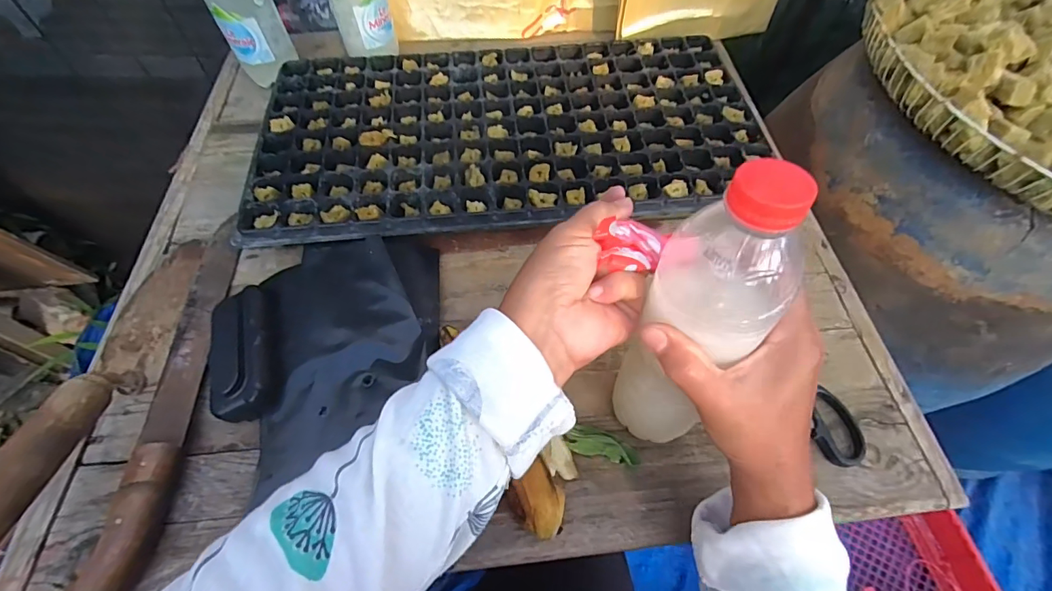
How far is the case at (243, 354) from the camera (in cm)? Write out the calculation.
Opposite edges: (248, 285), (248, 421)
Physical size ~ 10.7 cm
Size in the image = 421 - 285 = 136 px
Focal length ~ 450 px
Depth = focal length * physical size / size in the image = 450 * 10.7 / 136 = 35.4 cm
